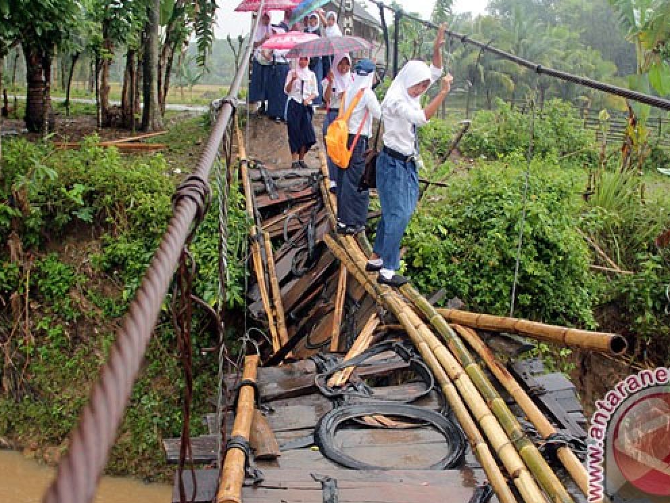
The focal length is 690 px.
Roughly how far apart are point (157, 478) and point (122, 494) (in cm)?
34

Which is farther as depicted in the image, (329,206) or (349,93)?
(329,206)

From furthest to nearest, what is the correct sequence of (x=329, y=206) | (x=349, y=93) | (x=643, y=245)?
(x=643, y=245), (x=329, y=206), (x=349, y=93)

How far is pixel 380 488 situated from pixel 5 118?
10511 millimetres

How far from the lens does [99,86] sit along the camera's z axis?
36.0 ft

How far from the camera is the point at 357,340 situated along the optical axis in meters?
4.05

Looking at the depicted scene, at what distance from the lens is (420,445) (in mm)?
2919

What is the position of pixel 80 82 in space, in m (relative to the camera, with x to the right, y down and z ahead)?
(-10.45, -6.95, 28.55)

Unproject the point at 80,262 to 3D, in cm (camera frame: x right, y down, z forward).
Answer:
(-261, 11, 713)

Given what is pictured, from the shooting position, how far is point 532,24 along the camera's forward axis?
77.8ft

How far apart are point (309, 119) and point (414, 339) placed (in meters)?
4.43

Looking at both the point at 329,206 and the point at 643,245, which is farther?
the point at 643,245

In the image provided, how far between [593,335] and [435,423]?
0.77 metres

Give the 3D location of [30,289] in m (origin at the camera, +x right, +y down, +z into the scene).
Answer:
(-3.12, 0.39, 7.12)

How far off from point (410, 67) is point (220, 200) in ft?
7.49

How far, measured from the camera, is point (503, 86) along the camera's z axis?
23628mm

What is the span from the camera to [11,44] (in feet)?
25.8

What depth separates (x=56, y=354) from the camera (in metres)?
6.97

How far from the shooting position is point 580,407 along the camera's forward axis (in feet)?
10.7

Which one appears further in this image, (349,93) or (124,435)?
(124,435)

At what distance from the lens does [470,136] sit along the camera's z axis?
11.1 metres

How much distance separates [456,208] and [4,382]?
4787 millimetres

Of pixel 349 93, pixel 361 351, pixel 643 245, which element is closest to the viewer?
pixel 361 351
